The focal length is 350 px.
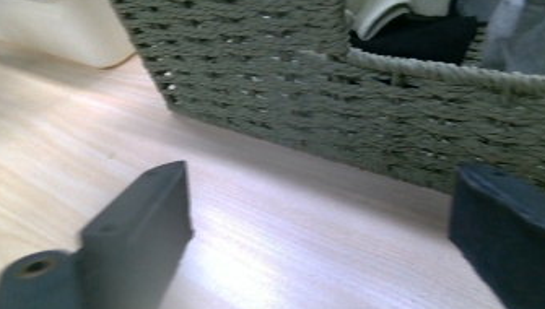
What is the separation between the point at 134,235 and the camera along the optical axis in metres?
0.066

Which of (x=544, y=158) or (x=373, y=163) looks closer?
(x=544, y=158)

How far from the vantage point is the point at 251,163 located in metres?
0.216

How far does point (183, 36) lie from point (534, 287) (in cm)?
18.9

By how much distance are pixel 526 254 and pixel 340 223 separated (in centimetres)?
11.1

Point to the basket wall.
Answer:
[397, 117]

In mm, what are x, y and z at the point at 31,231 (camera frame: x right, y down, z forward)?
(-147, 47, 220)

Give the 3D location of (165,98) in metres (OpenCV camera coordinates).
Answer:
(-0.077, -0.040, 0.258)

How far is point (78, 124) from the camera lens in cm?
28.6

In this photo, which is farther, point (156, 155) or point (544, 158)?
point (156, 155)

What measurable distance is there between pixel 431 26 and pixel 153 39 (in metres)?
0.176

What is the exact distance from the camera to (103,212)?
72 mm

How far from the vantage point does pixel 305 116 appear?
0.189 m

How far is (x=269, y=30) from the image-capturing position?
16.1cm

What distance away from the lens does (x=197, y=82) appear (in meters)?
0.220

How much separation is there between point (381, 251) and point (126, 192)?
0.399 ft

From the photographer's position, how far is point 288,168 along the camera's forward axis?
20.6 centimetres
